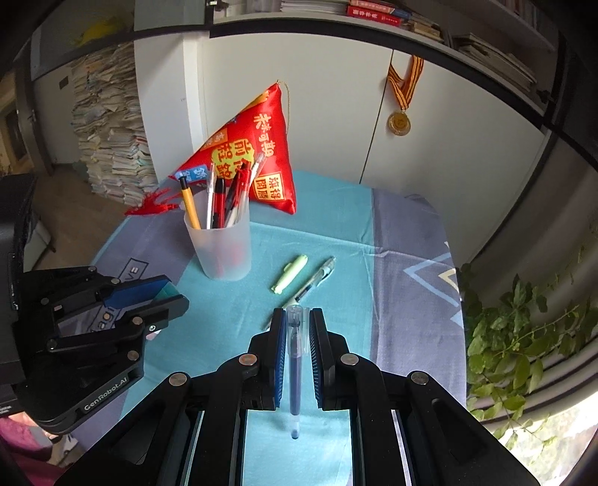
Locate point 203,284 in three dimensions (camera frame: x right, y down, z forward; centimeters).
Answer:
(-11.9, 3.7, 27.6)

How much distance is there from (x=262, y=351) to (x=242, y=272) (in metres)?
0.196

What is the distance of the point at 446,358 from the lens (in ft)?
0.758

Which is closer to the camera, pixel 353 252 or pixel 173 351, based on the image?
pixel 173 351

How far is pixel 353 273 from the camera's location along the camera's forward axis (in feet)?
1.004

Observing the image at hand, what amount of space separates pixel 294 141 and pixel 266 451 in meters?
0.694

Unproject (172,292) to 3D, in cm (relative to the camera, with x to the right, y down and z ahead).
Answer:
(-9.5, 2.9, 15.8)

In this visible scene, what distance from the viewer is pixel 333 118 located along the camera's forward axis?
1.753 ft

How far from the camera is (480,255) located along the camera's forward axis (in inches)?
27.57

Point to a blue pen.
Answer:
(294, 366)

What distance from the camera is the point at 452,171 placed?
0.526 metres

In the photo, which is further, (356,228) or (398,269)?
(356,228)

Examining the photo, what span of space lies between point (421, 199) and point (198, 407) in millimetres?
559

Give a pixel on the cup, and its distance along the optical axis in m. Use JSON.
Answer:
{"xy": [221, 243], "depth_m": 0.225}

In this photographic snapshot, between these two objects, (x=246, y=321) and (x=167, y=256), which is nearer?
(x=246, y=321)

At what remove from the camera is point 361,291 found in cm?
29.0

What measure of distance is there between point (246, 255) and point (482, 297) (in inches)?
34.50

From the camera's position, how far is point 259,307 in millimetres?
264

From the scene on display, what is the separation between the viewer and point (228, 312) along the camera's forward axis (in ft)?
0.842
